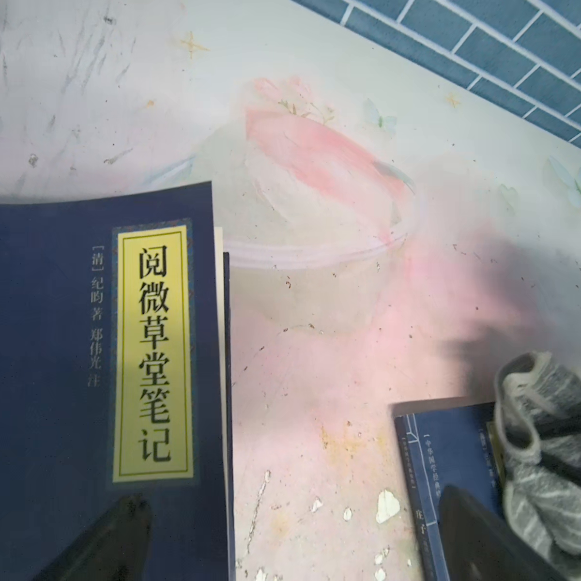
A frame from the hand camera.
Should a helper move the book near (34, 394) left or right, as seen here, to put it in line with the gripper? Right
So in this shot, is the book near (34, 394) right or left of the grey cloth near (541, 392)? Left
With respect to the grey cloth near (541, 392), where is the book near (34, 394) in depth from the camera: closer or farther? Closer
